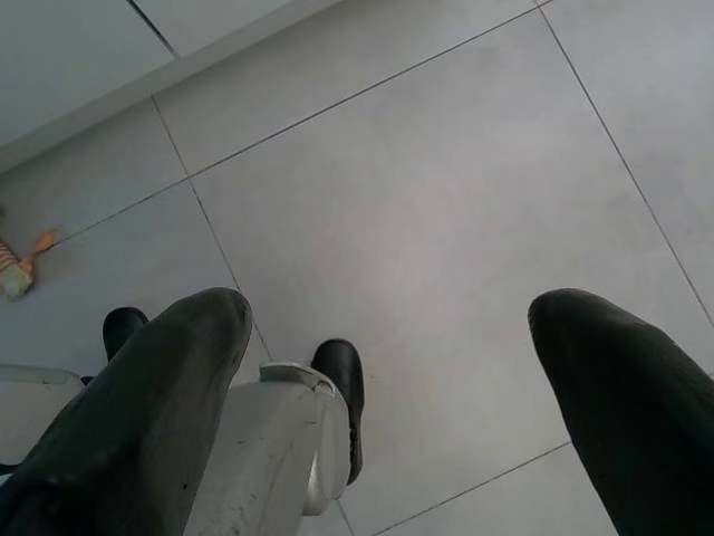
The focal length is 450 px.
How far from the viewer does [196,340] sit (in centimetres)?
7.8

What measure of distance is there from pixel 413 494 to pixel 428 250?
1.108 feet

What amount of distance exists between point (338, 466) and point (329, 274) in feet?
1.02

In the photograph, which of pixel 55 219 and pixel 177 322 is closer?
pixel 177 322

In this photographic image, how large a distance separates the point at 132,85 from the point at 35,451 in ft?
2.10

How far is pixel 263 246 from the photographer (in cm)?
63.3

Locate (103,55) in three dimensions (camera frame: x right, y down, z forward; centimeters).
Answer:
(-28.4, -23.0, 49.6)

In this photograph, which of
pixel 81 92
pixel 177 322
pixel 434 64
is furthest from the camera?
pixel 434 64

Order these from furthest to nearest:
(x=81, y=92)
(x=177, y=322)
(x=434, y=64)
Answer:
(x=434, y=64), (x=81, y=92), (x=177, y=322)

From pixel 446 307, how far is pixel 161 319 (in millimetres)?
564

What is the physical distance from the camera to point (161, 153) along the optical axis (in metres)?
0.64

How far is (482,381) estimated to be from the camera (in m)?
0.62

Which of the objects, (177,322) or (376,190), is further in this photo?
(376,190)

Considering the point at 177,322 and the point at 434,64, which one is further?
the point at 434,64

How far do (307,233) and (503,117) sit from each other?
319 mm

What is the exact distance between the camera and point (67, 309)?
0.64 metres

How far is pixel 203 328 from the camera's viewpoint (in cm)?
8.1

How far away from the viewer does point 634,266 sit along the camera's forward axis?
24.31 inches

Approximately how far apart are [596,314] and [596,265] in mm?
605

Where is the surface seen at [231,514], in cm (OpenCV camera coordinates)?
(-4.0, 8.0, 14.1)

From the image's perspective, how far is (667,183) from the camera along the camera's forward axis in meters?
0.62

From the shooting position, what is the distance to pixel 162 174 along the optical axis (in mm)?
642

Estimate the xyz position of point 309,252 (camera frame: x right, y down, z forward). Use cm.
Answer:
(-6.8, -1.3, 63.0)
